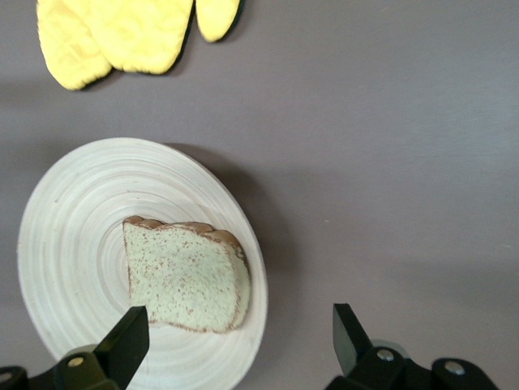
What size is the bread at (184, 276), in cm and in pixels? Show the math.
Physical span ≈ 11.3 cm
Edges: (179, 327), (190, 221)
Apparent span = √((190 − 179)² + (327 − 221)²) = 107 px
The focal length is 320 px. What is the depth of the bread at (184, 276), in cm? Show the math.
Distance = focal length × physical span / apparent span = 320 × 11.3 / 107 = 33.8 cm
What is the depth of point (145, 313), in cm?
15.0
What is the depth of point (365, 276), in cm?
29.8
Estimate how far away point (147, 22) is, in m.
0.302
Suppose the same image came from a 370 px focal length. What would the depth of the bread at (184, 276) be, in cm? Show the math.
Distance = focal length × physical span / apparent span = 370 × 11.3 / 107 = 39.1 cm
